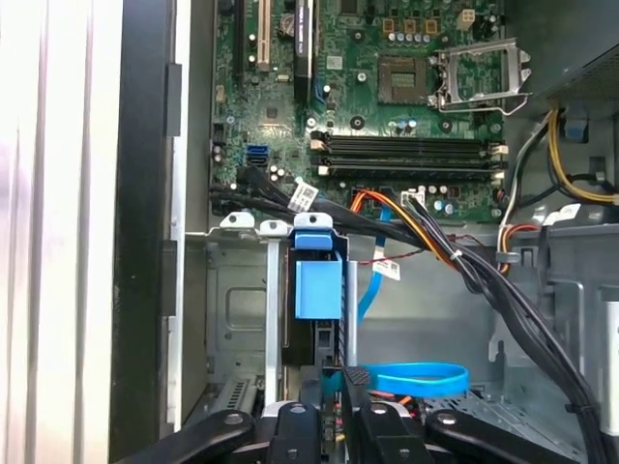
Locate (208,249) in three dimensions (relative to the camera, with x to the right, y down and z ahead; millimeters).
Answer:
(-84, 10, 325)

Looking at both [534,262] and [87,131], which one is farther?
[87,131]

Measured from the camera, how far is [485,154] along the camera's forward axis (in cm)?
31.4

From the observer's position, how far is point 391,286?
13.15 inches

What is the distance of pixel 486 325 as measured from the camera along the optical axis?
0.335m

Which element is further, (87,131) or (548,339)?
(87,131)

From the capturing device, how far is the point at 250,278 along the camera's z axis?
32.6 centimetres

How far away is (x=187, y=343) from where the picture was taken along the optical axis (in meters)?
0.251

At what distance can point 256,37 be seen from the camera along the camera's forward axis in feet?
1.026

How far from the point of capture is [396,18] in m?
0.324

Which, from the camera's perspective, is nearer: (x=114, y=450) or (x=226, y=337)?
(x=114, y=450)

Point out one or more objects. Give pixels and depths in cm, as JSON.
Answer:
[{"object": "cage", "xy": [237, 309], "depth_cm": 32.5}]

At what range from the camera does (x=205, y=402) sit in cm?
27.5

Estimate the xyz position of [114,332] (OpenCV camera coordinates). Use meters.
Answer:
(-0.078, 0.038, 0.153)

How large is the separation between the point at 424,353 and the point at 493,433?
0.793ft

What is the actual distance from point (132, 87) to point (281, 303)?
0.112m

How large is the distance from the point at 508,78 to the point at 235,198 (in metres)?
0.238

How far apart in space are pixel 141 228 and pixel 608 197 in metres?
0.314
